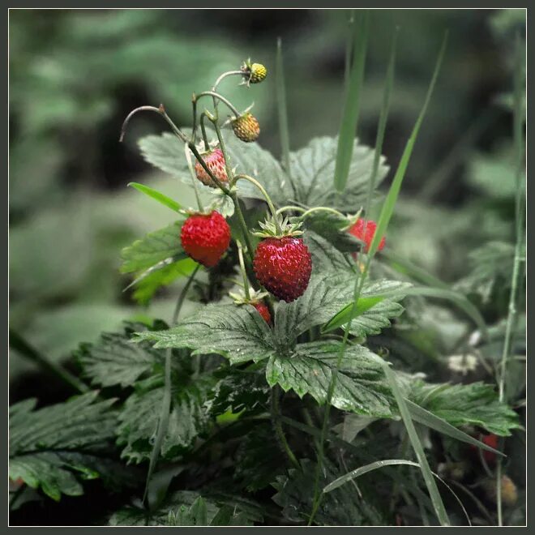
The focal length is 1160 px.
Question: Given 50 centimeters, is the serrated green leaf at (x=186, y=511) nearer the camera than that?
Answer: yep

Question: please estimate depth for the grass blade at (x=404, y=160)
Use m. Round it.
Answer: 0.28 meters

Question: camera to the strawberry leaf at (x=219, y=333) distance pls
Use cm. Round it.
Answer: 28 centimeters

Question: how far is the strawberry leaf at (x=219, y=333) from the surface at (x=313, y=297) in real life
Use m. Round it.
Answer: 0.03 meters

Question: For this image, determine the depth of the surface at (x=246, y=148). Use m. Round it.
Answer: 0.33 meters

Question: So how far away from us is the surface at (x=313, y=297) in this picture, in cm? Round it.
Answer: 29 centimeters

